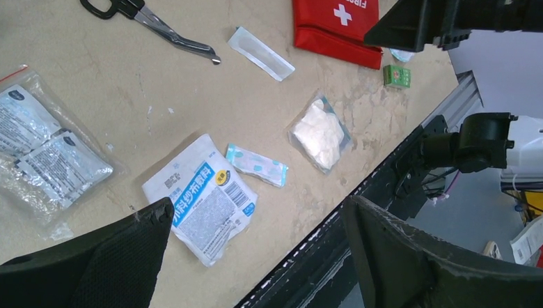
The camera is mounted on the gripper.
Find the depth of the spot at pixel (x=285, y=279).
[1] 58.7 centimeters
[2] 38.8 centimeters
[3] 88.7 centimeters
2
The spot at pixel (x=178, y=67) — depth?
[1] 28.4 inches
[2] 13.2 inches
2
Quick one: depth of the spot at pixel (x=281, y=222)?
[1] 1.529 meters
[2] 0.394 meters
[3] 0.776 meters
2
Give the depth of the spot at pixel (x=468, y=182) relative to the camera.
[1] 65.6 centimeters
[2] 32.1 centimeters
1
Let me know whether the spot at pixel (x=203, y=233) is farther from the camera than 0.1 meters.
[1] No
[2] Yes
2
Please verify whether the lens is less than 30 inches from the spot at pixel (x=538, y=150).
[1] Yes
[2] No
1
